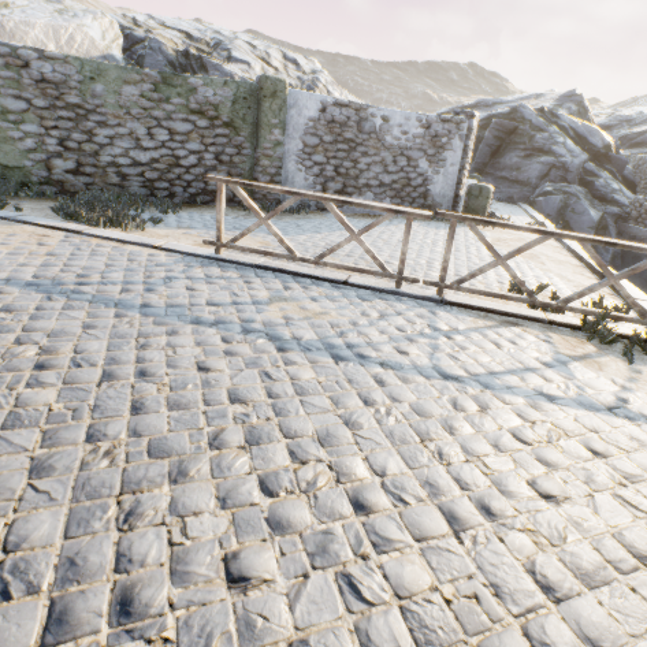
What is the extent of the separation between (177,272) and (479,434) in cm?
453

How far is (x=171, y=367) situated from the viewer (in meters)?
3.94

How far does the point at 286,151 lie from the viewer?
11.1 meters

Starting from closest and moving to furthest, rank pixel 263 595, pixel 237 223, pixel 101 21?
pixel 263 595 < pixel 237 223 < pixel 101 21

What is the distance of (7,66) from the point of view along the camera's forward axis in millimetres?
8743

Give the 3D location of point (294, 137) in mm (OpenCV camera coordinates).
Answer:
(-725, -4839, 10992)

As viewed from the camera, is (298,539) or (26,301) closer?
(298,539)

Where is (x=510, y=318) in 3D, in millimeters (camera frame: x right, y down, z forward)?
(2585, -91, 5884)

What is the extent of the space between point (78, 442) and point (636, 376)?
206 inches

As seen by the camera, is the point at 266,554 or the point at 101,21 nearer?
the point at 266,554

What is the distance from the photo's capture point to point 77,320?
457 centimetres

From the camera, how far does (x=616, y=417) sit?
385 cm

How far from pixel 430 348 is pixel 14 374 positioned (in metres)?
3.77

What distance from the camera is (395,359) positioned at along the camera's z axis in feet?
14.7

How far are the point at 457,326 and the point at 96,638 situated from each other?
450cm

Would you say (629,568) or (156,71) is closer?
(629,568)

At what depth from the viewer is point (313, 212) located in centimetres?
1173

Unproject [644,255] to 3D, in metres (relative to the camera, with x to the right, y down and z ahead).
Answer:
(13.14, -2.81, 16.93)

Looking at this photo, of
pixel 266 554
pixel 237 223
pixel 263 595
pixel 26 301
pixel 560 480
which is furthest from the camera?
pixel 237 223

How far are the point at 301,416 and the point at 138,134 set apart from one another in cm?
916

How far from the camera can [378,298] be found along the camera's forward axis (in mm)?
6047

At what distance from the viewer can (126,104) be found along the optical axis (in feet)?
31.6

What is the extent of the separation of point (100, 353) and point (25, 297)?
166 cm
